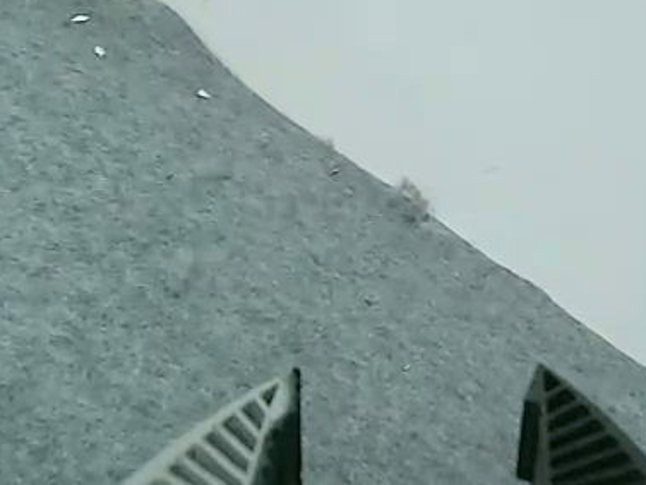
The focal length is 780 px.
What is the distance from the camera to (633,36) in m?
0.416

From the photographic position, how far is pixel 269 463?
4.17 inches

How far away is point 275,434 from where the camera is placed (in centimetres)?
11.2

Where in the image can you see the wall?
(619, 60)

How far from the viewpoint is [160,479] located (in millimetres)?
98
